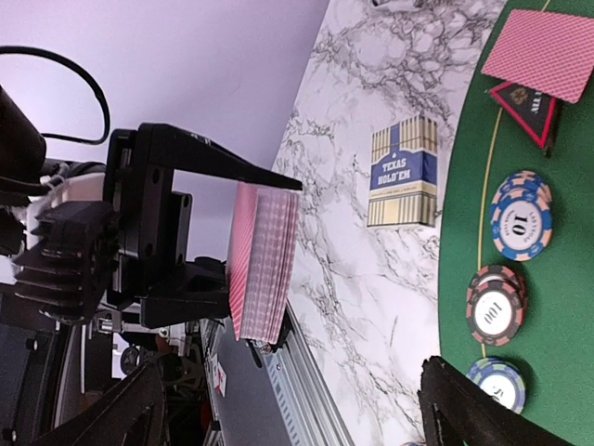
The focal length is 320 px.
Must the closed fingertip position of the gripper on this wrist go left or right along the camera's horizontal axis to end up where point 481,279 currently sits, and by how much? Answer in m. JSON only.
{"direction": "right", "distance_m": 0.118}

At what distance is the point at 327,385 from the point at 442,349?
0.17m

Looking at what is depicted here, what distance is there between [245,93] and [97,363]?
0.90 m

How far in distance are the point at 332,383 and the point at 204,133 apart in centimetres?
47.4

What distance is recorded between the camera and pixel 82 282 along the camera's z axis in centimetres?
7.8

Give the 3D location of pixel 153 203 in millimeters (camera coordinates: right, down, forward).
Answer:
(-71, -9, 158)

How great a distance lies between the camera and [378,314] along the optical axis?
0.28 metres

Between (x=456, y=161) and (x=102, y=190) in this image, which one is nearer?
(x=102, y=190)

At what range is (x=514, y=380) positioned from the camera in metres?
0.14

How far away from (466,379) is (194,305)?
0.435 ft

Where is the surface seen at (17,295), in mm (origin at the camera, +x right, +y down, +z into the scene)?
(-83, 23, 71)

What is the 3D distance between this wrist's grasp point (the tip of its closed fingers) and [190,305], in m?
0.09

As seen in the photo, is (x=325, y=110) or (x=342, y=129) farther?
(x=325, y=110)

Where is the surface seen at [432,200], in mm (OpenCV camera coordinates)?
(111, -16, 231)

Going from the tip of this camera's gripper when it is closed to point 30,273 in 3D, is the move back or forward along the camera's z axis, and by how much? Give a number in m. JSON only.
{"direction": "back", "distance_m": 0.023}

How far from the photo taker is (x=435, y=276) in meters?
0.22

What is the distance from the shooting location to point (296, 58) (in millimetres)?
538

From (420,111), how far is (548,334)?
20.8cm

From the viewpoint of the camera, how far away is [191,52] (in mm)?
487

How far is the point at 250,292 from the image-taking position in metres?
0.12

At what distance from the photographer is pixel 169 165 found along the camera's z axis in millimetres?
147

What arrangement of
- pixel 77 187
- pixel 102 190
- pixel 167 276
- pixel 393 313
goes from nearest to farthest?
pixel 77 187
pixel 102 190
pixel 167 276
pixel 393 313

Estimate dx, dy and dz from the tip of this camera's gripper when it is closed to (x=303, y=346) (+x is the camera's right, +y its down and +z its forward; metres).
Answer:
(0.016, 0.109, 0.297)

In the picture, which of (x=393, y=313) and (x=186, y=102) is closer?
(x=393, y=313)

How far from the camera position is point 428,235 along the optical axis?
237 millimetres

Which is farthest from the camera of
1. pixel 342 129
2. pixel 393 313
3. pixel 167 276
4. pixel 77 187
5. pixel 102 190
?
pixel 342 129

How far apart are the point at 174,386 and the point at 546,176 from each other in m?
3.19
